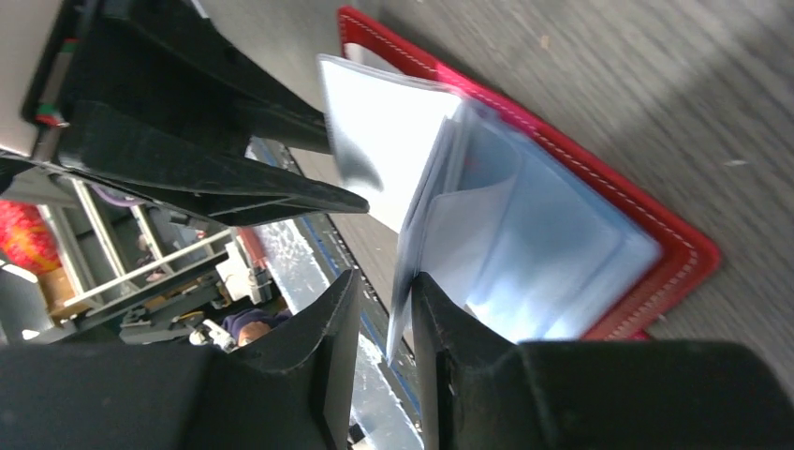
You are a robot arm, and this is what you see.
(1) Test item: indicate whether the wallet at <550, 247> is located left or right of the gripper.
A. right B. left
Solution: A.
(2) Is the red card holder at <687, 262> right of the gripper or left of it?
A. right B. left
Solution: A.
